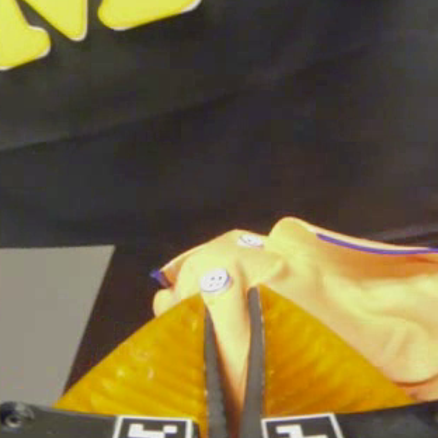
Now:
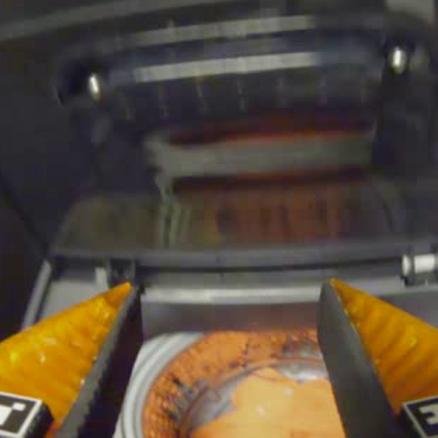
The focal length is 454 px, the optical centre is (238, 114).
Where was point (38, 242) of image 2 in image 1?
hidden
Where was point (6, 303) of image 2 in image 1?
hidden
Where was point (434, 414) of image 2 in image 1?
on the gripper
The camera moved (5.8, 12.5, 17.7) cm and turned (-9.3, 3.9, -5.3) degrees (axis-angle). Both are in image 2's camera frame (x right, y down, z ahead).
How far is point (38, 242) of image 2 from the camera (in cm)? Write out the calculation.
Same point in image 1: hidden, so can't triangulate
Depth by eye: about 32.8 cm
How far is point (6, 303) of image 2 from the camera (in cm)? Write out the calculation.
Same point in image 1: hidden, so can't triangulate
Depth by eye: about 30.2 cm
